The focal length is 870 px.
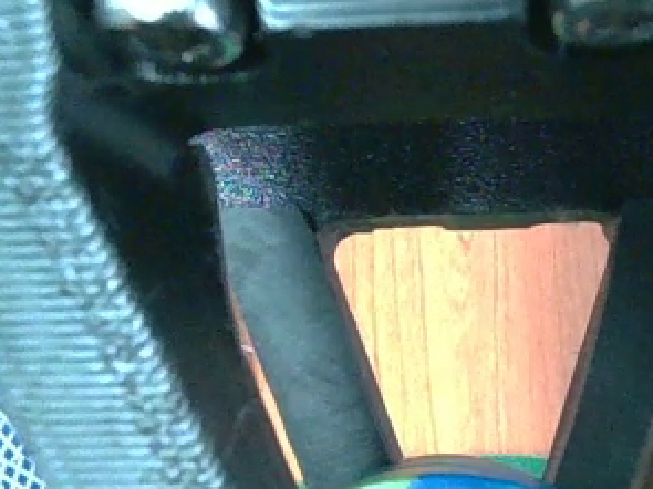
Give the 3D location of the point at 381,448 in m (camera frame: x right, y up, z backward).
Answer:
(0.006, -0.021, -0.089)

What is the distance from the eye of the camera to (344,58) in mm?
42

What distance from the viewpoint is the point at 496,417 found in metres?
0.290

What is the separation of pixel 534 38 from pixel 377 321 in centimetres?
25.5

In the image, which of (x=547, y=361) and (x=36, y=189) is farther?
(x=547, y=361)

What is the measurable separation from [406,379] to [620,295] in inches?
8.20

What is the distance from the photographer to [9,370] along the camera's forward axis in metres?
0.046

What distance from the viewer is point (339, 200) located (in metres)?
0.090

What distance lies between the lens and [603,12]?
3.7 centimetres

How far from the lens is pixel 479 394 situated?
29.1 cm

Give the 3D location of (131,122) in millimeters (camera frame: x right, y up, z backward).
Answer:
(-10, 6, -48)

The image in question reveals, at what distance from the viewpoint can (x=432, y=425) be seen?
28.4 cm

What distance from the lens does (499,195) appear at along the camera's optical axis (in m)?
0.087

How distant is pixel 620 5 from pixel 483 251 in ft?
0.903

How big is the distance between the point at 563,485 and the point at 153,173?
52 mm

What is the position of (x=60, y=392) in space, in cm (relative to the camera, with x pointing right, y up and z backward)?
(-1.3, -0.7, -4.6)

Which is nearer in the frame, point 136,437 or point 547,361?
point 136,437

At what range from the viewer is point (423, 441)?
282 mm
